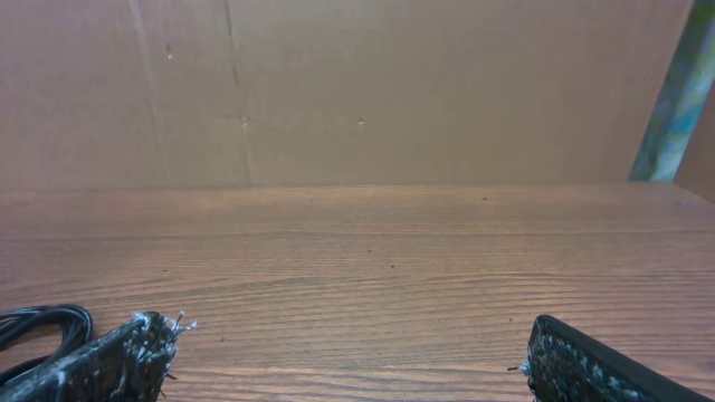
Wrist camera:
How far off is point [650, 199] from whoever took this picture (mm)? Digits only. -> 562
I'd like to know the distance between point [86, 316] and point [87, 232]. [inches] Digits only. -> 8.1
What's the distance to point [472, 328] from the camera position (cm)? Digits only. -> 33.6
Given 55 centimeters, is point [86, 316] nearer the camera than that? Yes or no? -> yes
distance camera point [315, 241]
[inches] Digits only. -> 18.8
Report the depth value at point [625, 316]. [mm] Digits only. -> 344
